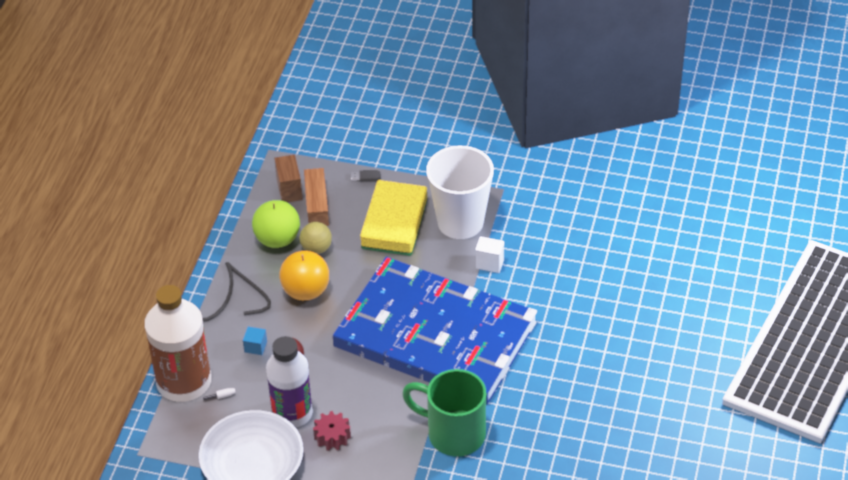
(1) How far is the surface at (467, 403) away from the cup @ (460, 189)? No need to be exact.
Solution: 1 foot.
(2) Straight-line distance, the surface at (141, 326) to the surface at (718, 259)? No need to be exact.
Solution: 4 feet.
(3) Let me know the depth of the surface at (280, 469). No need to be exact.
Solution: 8 feet.
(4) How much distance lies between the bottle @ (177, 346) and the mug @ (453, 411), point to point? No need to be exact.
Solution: 1 foot.
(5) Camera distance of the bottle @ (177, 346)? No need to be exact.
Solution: 8 feet.
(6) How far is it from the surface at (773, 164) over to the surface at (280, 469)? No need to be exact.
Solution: 3 feet.
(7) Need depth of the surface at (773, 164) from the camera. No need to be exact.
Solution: 9 feet.
